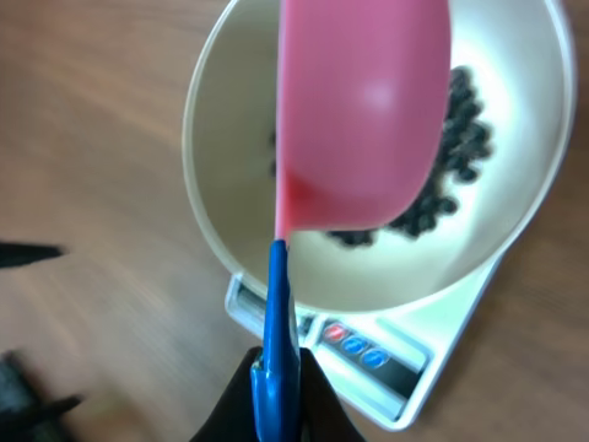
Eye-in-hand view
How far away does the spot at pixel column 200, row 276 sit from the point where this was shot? 34.1 cm.
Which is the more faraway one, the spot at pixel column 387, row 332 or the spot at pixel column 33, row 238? The spot at pixel column 33, row 238.
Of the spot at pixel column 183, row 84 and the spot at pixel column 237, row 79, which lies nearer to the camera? The spot at pixel column 237, row 79.
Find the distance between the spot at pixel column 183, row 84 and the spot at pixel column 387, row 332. 26.8 cm.
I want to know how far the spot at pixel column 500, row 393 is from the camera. 22.7 cm.
